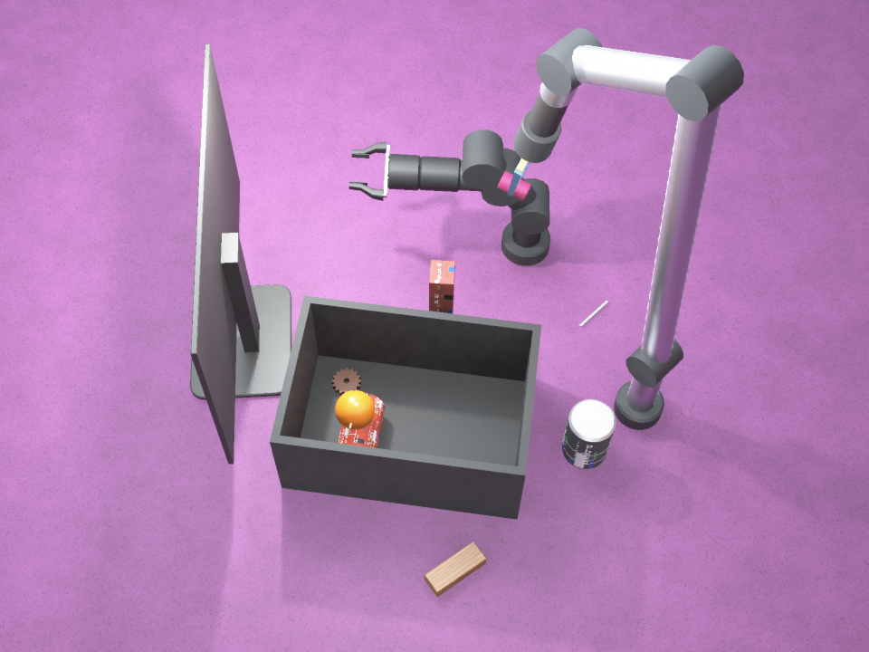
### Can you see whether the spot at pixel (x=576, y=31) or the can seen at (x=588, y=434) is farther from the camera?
can seen at (x=588, y=434)

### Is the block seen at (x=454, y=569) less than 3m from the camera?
yes

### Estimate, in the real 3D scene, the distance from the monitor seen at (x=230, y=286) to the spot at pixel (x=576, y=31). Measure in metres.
0.67

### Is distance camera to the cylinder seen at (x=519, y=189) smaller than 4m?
yes

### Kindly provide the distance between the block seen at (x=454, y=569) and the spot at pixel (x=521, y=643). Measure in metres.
0.15

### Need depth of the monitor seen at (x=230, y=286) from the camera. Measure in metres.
1.79

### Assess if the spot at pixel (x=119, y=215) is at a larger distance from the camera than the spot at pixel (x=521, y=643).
yes

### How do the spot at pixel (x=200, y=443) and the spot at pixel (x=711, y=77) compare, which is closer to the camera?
spot at pixel (x=711, y=77)

